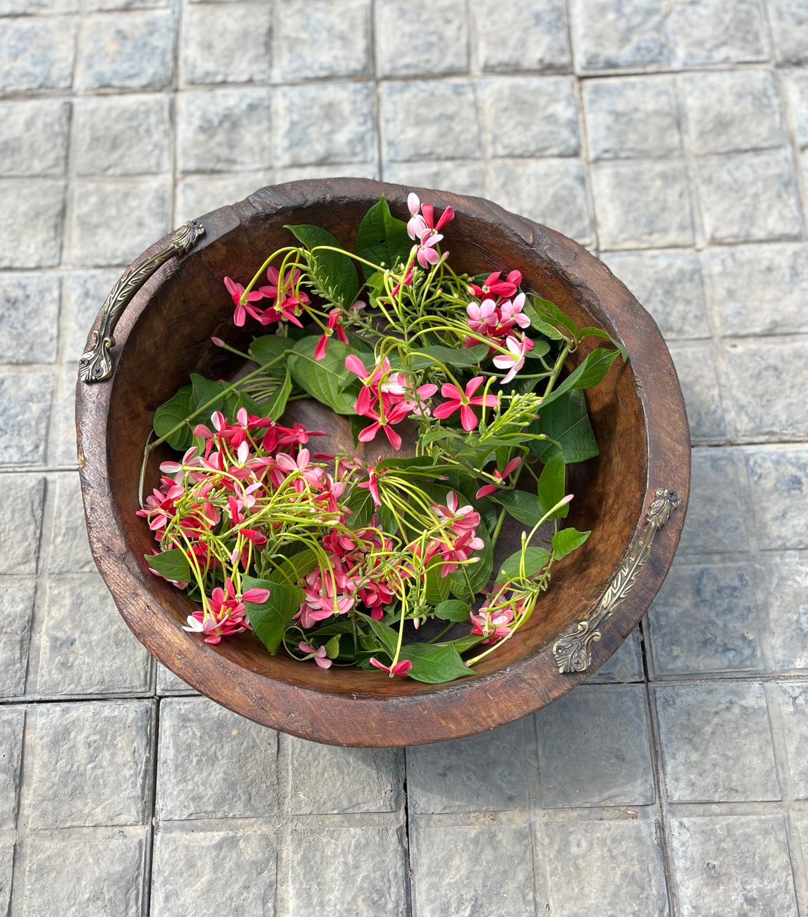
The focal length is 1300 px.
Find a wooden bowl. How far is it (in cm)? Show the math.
Position in the image: (598, 481)
Edges: (76, 403), (676, 536)
Apparent size = sqrt((676 - 76)^2 + (536 - 403)^2) = 615 px
Real size: about 36.2 cm
Distance from the camera = focal length * real size / apparent size = 1300 * 36.2 / 615 = 76.5 cm
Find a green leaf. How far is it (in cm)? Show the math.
Position in the image: (329, 266)
Edges: (303, 224), (351, 305)
Apparent size = sqrt((351 - 303)^2 + (305 - 224)^2) = 94 px
Real size: about 5.9 cm
Distance from the camera = focal length * real size / apparent size = 1300 * 5.9 / 94 = 81.6 cm
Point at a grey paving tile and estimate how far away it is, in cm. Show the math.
Position in the image: (89, 764)
Edges: (25, 819), (153, 709)
Apparent size = sqrt((153 - 25)^2 + (819 - 709)^2) = 169 px
Real size: about 11.9 cm
Distance from the camera = focal length * real size / apparent size = 1300 * 11.9 / 169 = 91.5 cm
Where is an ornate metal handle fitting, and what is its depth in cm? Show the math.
Position in the image: (617, 591)
Edges: (562, 673), (675, 492)
Apparent size = sqrt((675 - 562)^2 + (673 - 492)^2) = 213 px
Real size: about 12.1 cm
Distance from the camera = focal length * real size / apparent size = 1300 * 12.1 / 213 = 73.8 cm
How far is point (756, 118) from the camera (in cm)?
105.3
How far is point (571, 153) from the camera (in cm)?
104.5
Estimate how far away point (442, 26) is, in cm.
107.4
